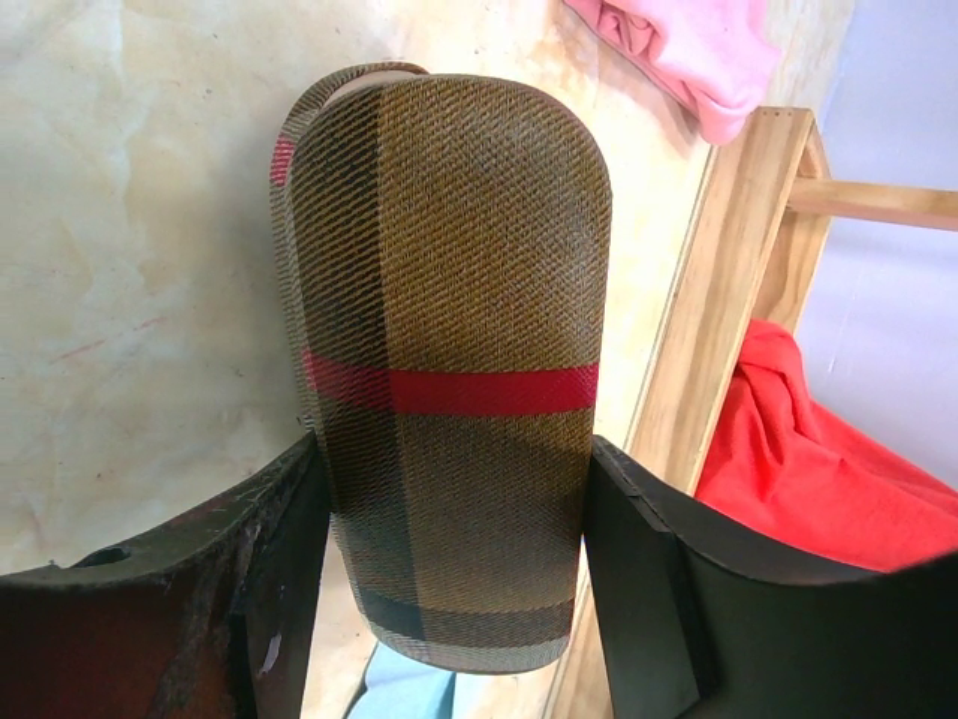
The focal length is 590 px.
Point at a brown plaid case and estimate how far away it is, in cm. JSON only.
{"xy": [443, 201], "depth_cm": 9.7}
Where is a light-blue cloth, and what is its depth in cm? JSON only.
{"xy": [404, 688], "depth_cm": 26.5}
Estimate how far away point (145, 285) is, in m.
0.127
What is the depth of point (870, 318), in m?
0.581
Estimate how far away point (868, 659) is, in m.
0.048
